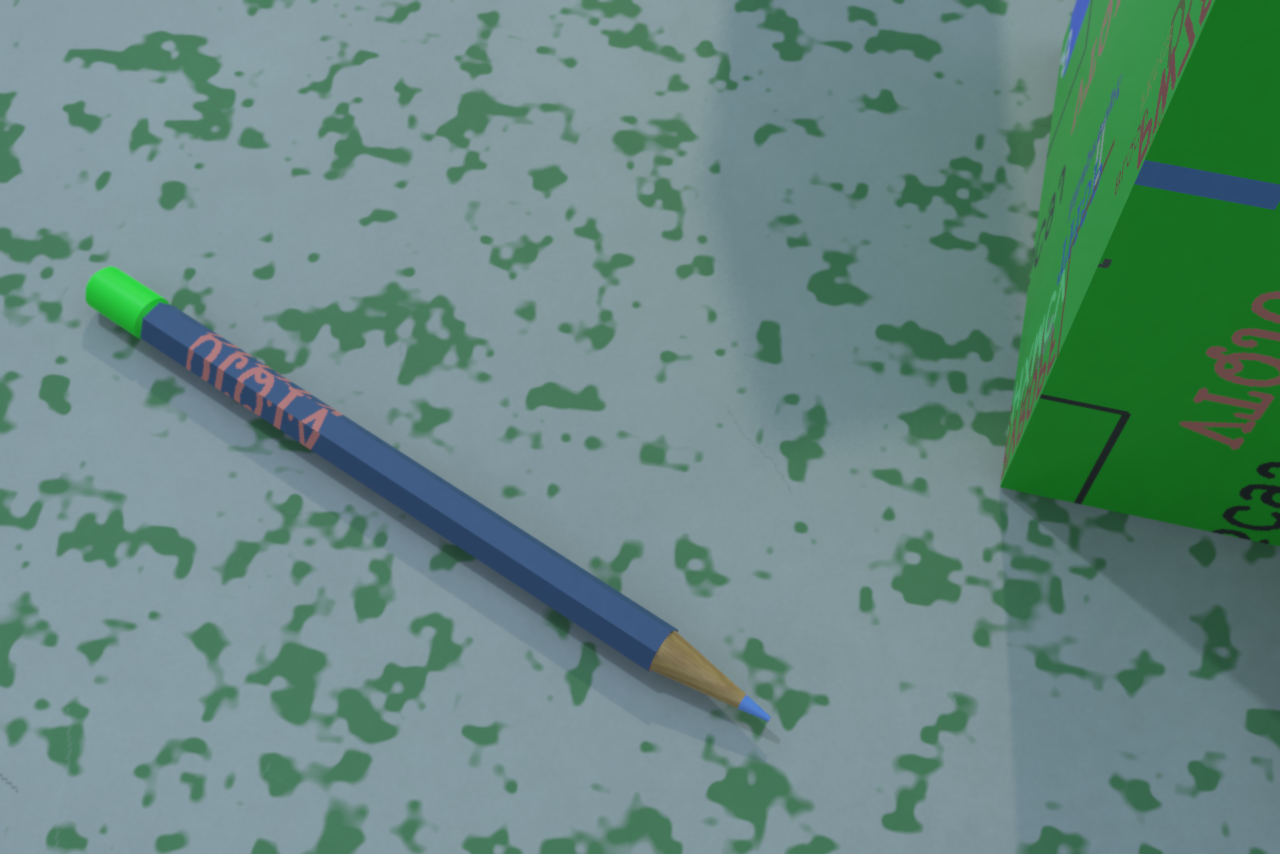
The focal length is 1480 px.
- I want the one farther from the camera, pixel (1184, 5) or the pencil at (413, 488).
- The pencil at (413, 488)
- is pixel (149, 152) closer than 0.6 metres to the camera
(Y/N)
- Y
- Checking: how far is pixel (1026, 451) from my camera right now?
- Approx. 0.223 metres
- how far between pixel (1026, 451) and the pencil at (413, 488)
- Approx. 0.093 metres
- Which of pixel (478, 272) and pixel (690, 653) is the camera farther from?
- Pixel (478, 272)
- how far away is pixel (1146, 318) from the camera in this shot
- Approx. 0.190 metres
